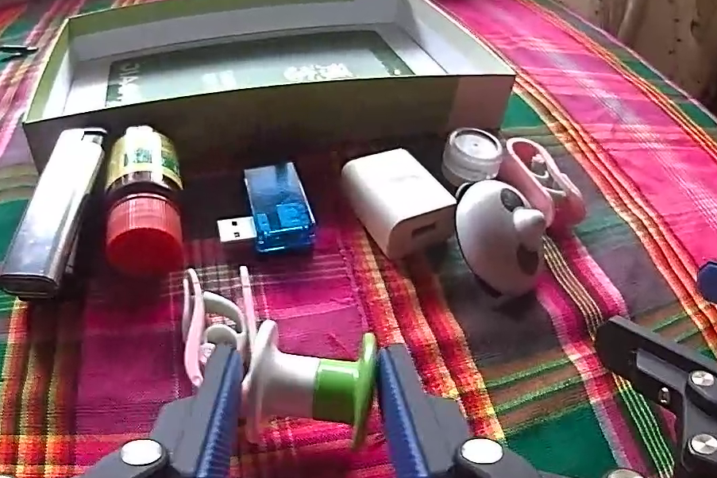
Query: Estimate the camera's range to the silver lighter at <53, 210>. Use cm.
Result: Somewhere near 15.3 cm.
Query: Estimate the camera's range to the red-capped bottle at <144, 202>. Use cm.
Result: Somewhere near 16.2 cm.
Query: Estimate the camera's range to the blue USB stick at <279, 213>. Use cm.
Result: Somewhere near 17.9 cm.
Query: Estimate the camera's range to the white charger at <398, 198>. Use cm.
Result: Somewhere near 17.9 cm.
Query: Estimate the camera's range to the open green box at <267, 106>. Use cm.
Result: Somewhere near 20.8 cm.
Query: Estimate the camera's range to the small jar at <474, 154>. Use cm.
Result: Somewhere near 20.6 cm.
